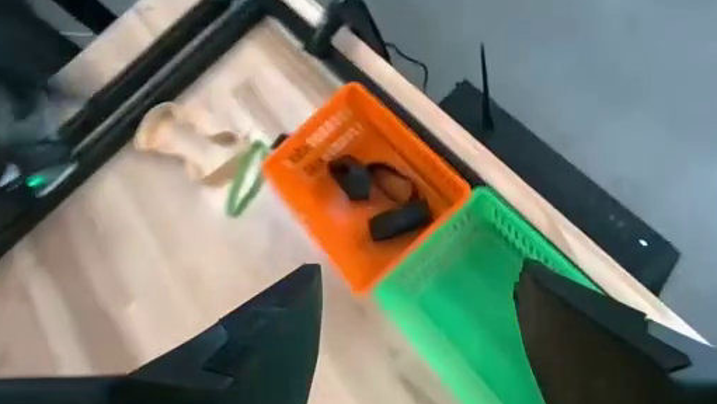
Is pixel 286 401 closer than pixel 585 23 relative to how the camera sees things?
Yes

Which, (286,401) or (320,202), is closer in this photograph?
(286,401)

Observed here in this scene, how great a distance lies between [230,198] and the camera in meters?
0.469

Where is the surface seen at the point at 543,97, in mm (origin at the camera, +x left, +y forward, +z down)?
(-537, 1299, -302)

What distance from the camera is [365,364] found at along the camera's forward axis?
14.65 inches

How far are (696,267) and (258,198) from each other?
3.531 ft

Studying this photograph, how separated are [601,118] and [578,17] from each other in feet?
1.139

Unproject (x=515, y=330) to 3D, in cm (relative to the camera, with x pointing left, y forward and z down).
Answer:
(-11.9, 34.1, 9.8)

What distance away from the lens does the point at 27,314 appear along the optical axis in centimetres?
50.7

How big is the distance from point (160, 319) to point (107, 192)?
0.173 m

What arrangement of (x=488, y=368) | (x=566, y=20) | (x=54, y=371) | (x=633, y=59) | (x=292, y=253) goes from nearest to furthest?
(x=488, y=368), (x=292, y=253), (x=54, y=371), (x=633, y=59), (x=566, y=20)

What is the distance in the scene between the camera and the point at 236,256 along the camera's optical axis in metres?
0.446

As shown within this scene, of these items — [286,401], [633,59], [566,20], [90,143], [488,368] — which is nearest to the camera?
[286,401]

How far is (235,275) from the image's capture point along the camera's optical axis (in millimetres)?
440

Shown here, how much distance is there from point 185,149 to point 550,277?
484mm

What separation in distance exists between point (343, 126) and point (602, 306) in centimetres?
35.7

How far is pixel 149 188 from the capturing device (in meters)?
0.512

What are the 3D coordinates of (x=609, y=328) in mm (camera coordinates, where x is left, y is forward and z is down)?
(-39, 69, 20)

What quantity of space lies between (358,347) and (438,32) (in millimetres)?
1328

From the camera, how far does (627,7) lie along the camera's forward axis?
1.300 m

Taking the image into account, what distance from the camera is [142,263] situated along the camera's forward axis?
1.575 feet

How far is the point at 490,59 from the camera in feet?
4.582

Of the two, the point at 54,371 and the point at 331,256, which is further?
the point at 54,371
